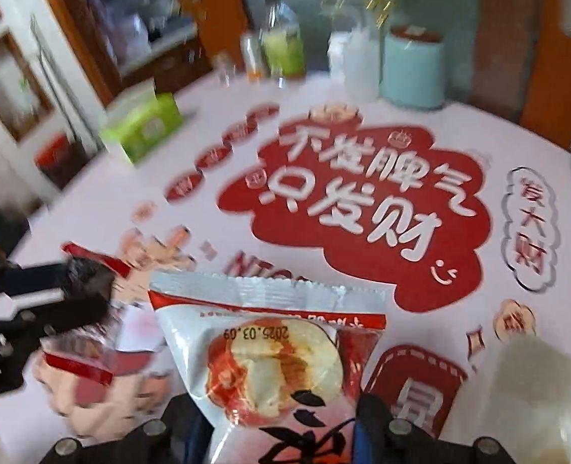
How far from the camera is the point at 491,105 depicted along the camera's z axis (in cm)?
46.6

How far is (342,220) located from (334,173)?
80mm

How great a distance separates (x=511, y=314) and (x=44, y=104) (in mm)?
1858

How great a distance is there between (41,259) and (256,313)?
0.497 meters

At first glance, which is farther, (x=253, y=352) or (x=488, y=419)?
(x=488, y=419)

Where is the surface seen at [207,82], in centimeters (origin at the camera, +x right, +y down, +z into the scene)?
(-18.6, -38.0, 68.6)

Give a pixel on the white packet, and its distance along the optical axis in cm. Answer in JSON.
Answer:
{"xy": [269, 394], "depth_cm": 7.5}

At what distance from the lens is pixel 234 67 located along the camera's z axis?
2.121 ft

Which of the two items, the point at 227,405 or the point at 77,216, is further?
the point at 77,216

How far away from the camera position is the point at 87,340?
14.2 centimetres

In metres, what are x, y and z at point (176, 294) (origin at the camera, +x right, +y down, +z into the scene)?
(-0.037, 0.020, 0.097)

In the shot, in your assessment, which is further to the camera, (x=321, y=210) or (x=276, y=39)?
(x=276, y=39)

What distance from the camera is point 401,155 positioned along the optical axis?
0.386 meters

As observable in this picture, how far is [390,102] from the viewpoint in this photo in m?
0.484

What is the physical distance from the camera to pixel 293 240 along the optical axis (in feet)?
1.047

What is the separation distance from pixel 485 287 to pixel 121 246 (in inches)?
16.83

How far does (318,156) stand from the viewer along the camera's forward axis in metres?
0.405

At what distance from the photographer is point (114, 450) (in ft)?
0.191
